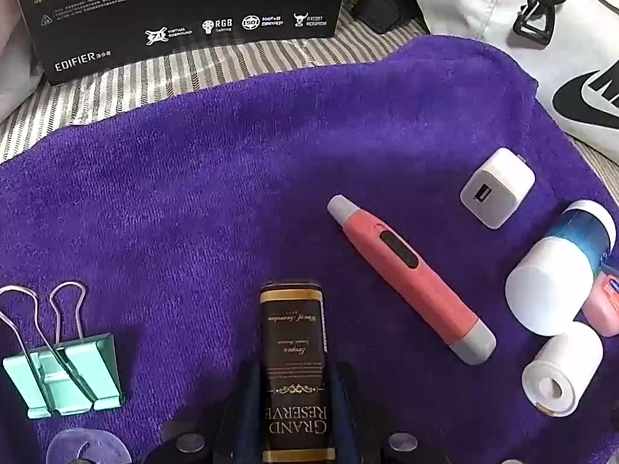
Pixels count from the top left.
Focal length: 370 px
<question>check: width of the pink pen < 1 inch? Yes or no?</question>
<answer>yes</answer>
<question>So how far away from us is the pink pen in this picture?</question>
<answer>5 inches</answer>
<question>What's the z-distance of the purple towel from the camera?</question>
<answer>6 inches</answer>
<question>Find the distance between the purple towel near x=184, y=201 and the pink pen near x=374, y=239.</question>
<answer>3 inches</answer>
